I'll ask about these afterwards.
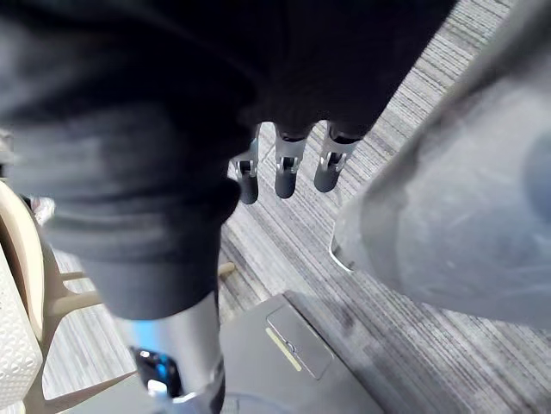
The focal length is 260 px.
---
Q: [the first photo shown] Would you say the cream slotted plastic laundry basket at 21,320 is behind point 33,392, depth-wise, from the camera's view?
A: no
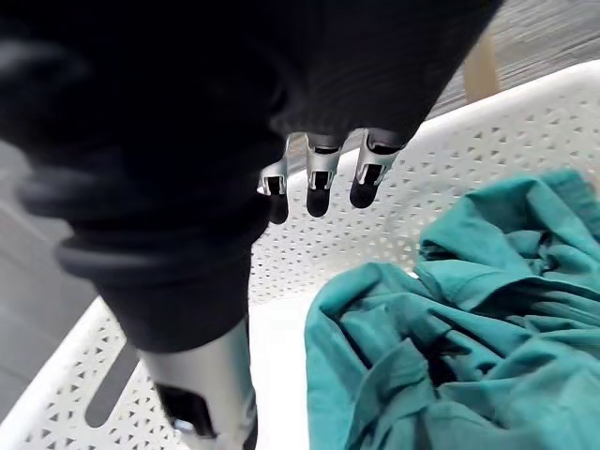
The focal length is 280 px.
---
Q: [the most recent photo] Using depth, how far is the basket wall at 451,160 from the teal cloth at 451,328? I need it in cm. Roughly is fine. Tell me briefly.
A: The distance is about 12 centimeters.
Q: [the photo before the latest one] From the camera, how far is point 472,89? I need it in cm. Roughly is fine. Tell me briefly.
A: Roughly 7 centimeters.
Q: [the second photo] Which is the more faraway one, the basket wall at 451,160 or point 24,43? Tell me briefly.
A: It's the basket wall at 451,160.
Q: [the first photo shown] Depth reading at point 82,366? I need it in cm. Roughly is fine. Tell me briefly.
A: It's roughly 122 centimeters from the lens.
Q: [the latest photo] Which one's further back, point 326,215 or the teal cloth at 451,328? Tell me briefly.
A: Looks like point 326,215.
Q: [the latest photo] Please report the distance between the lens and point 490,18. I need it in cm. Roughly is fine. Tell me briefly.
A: The depth is 7 centimeters.
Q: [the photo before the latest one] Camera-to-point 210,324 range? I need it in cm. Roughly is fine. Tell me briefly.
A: Roughly 7 centimeters.
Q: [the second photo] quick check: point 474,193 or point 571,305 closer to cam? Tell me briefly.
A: point 571,305
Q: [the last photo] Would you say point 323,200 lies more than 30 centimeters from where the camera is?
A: no
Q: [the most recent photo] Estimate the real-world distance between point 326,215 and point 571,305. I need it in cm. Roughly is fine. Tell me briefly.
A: Roughly 17 centimeters in a straight line.
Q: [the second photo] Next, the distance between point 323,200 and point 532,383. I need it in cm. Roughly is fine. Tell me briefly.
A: Around 15 centimeters.
